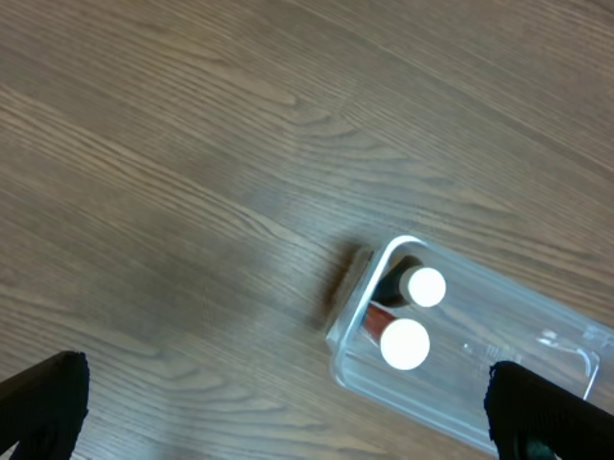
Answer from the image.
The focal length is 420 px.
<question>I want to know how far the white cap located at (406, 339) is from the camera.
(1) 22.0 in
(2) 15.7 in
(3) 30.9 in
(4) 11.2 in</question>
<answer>4</answer>
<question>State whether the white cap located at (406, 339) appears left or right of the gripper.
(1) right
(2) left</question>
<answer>1</answer>
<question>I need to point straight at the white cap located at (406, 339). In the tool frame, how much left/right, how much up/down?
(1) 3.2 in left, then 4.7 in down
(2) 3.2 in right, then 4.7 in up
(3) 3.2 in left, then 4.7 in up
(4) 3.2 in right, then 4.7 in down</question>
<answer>4</answer>
